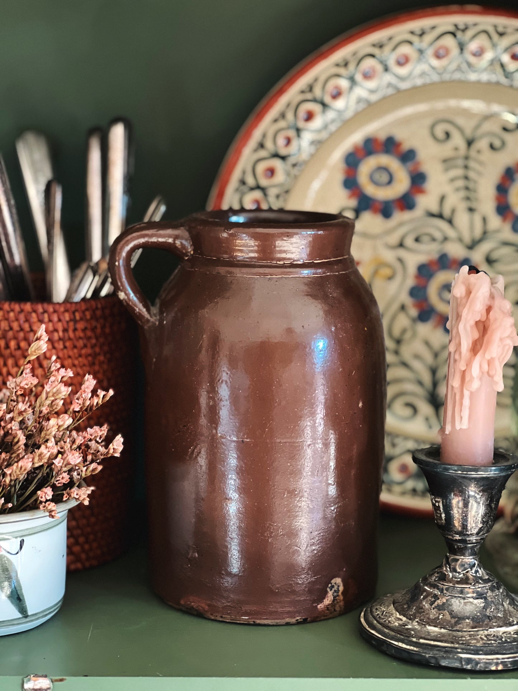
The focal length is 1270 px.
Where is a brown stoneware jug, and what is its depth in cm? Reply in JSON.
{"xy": [259, 415], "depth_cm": 68.2}
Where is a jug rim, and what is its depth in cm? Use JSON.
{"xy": [270, 236], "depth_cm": 68.3}
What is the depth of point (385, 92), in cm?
81.2
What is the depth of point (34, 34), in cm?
84.8
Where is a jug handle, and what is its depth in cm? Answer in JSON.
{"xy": [126, 253], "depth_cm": 71.2}
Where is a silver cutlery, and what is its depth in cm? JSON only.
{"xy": [35, 195], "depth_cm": 82.3}
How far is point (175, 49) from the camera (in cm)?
85.1
